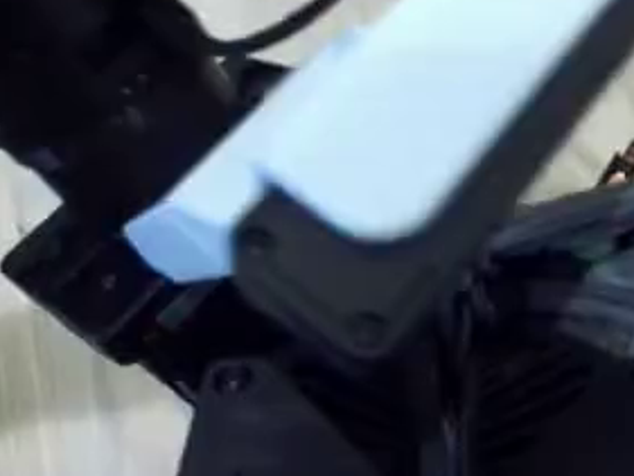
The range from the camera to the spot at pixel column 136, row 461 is 0.387 metres.
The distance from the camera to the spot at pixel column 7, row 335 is 0.423 metres.
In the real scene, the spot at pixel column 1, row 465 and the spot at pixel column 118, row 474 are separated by 0.055 metres, point to point.
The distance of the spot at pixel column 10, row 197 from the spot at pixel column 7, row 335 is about 0.075 metres.
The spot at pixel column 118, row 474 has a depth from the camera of 0.386 metres.
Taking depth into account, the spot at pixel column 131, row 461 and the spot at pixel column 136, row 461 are 0.002 metres apart.
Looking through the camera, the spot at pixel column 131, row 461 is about 0.388 metres away.
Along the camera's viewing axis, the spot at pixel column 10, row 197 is 0.454 metres out.
